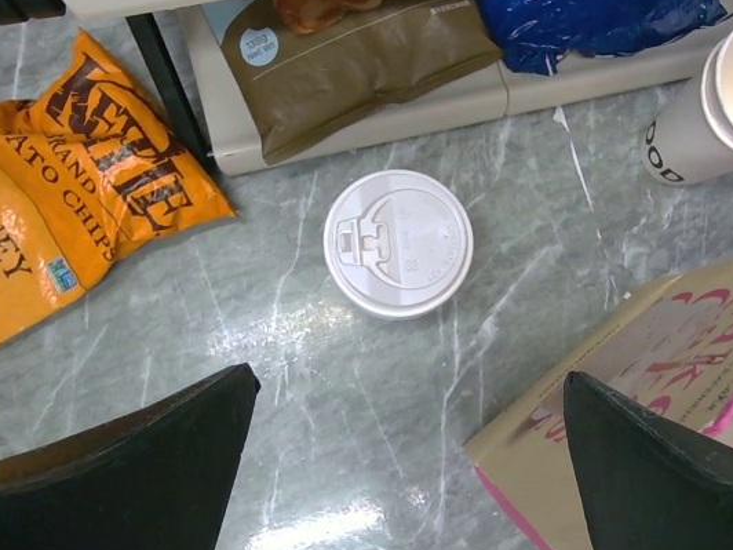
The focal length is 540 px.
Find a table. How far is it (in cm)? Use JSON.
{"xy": [334, 437], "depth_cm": 42.1}
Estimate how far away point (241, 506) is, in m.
0.41
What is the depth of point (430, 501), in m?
0.43
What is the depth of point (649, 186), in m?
0.46
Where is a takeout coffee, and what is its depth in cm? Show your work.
Pixel: (398, 243)
Endpoints: (353, 184), (443, 303)
Size in the image = sqrt((443 - 353)^2 + (303 - 184)^2) = 149 px
Actual size ≈ 8.7 cm
Depth = focal length * actual size / size in the image = 540 * 8.7 / 149 = 31.5 cm
